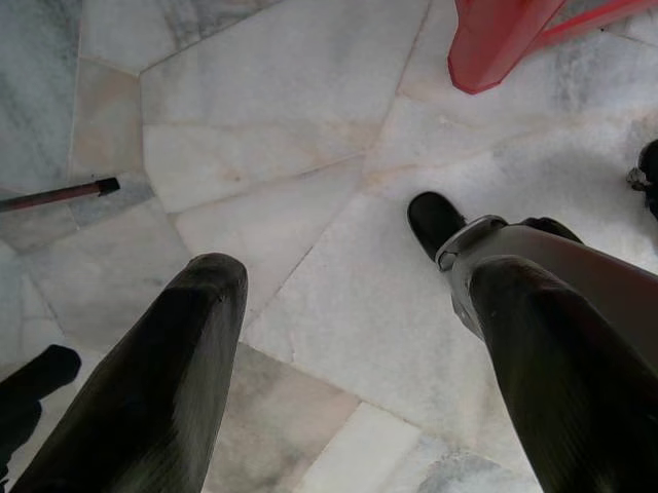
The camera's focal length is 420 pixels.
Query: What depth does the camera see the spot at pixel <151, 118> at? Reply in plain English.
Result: Roughly 0.677 metres.
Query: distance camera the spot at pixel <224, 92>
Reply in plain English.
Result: Looks like 0.653 metres.
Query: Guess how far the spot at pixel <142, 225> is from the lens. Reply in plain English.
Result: It's about 0.708 metres away.
